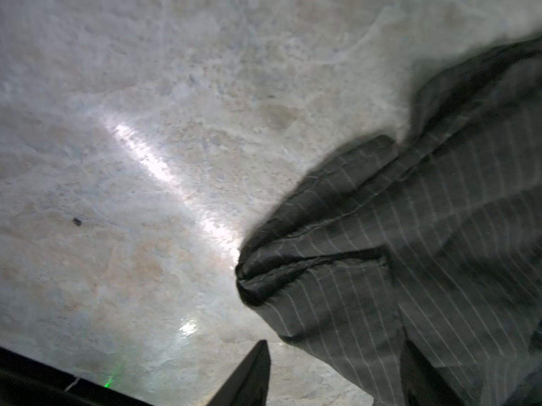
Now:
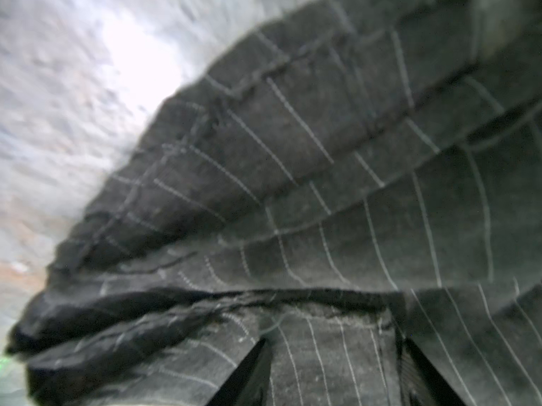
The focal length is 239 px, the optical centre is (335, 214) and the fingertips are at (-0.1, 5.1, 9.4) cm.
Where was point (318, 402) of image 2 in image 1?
[357, 314]
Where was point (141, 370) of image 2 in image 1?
[280, 292]
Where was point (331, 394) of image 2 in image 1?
[362, 308]
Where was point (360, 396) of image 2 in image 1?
[377, 305]
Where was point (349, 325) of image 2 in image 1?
[367, 267]
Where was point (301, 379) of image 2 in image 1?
[346, 305]
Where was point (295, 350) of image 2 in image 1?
[341, 288]
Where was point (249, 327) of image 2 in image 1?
[318, 276]
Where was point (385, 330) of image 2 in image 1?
[384, 266]
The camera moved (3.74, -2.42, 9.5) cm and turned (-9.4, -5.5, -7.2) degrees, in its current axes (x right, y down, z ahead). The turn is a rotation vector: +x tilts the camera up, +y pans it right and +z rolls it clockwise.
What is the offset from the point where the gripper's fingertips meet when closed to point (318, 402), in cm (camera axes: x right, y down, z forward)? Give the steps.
In image 1: (357, 314)
Lens distortion: small
Corrected for the turn = (357, 314) rotated by (9.4, 5.5, 7.2) degrees = (369, 275)
Parallax in y = 275 - 402 = -127 px
Pixels from centre = 275 - 214 = 61 px
Depth = (focal length × move down - pixels from centre × move ahead) / parallax = (239 × (-2.42) - 61 × 9.5) / (-127) = (-578.38 - 579.5) / (-127) = -1157.88 / (-127) = 9.1 cm
Right of the camera ≈ -0.6 cm
Down from the camera ≈ 6.7 cm
Offset = (right, down, depth) - fingertips = (-0.6, 6.7, 9.1) - (-0.1, 5.1, 9.4) = (-0.5, 1.6, -0.3) cm
Between the fingers? maybe
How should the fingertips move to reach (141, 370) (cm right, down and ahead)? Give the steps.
In image 1: (280, 292)
Lens distortion: small
Corrected for the turn = (280, 292) rotated by (9.4, 5.5, 7.2) degrees = (299, 244)
Parallax in x = 299 - 141 = 158 px
Pixels from centre = 299 - 335 = -36 px
Depth = (focal length × move right - pixels from centre × move ahead) / parallax = (239 × 3.74 - (-36) × 9.5) / 158 = (893.86 - (-342)) / 158 = 1235.86 / 158 = 7.8 cm
Right of the camera ≈ -6.4 cm
Down from the camera ≈ 4.8 cm
Offset = (right, down, depth) - fingertips = (-6.4, 4.8, 7.8) - (-0.1, 5.1, 9.4) = (-6.3, -0.3, -1.6) cm
Between the fingers? no
